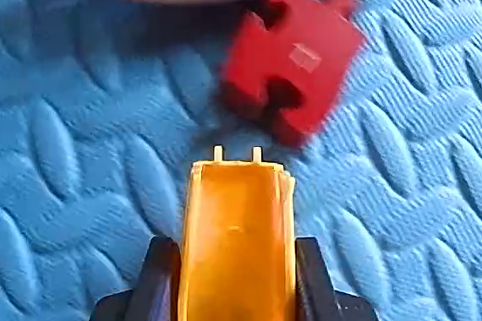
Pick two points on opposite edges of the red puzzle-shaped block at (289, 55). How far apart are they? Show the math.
True size ≈ 3.2 cm
Endpoints: (238, 31), (343, 80)
Size in pixels = √((343 − 238)² + (80 − 31)²) = 116 px
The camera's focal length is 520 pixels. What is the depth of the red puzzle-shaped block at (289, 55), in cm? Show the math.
Distance = focal length × true size ÷ size in pixels = 520 × 3.2 ÷ 116 = 14.3 cm
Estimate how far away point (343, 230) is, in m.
0.14
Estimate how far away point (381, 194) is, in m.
0.15
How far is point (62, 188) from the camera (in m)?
0.14
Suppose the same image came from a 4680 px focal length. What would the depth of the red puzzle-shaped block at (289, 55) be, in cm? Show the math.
Distance = focal length × true size ÷ size in pixels = 4680 × 3.2 ÷ 116 = 129.1 cm
